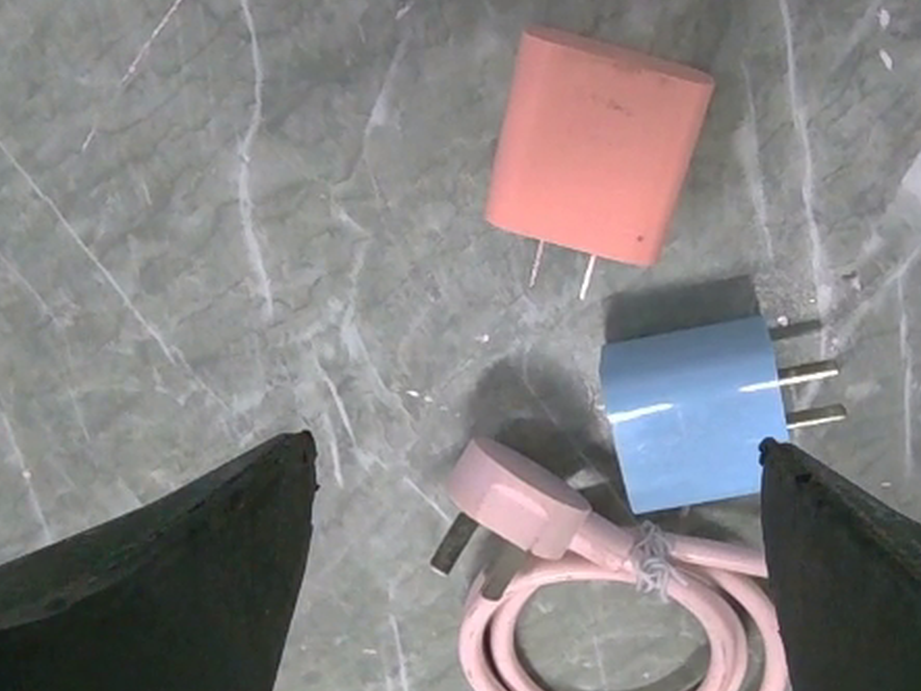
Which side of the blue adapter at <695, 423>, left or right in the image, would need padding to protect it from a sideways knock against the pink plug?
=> left
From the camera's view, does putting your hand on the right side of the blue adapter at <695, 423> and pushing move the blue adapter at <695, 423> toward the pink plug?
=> yes
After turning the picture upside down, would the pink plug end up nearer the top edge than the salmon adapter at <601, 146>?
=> yes
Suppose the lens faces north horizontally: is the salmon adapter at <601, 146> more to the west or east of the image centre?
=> east
